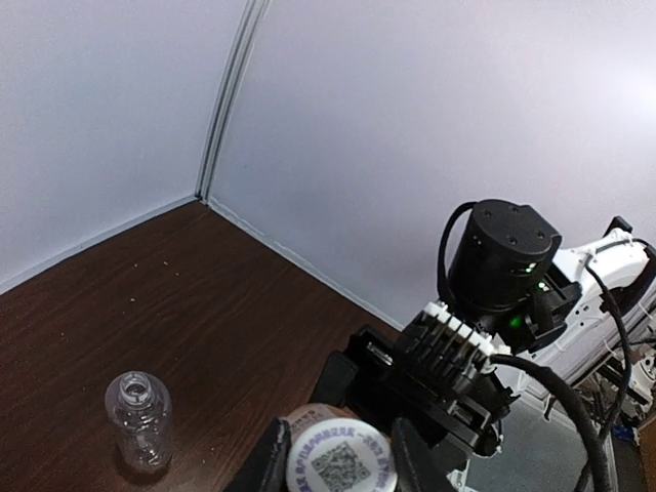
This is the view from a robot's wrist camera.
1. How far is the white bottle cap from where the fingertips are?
1.4 centimetres
